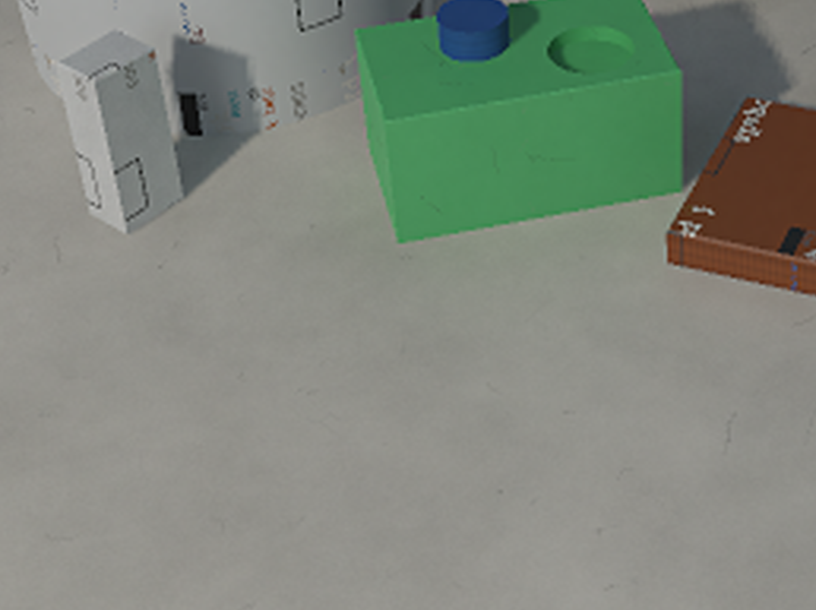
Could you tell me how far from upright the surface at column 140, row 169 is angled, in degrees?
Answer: 0
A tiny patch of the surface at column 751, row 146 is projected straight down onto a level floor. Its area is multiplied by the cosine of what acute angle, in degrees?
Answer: 0
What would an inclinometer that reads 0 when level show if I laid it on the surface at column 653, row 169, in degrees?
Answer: 90
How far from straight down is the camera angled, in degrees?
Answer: 50
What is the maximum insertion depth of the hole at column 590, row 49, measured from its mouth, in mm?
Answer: 5
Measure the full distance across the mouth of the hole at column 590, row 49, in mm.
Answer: 25
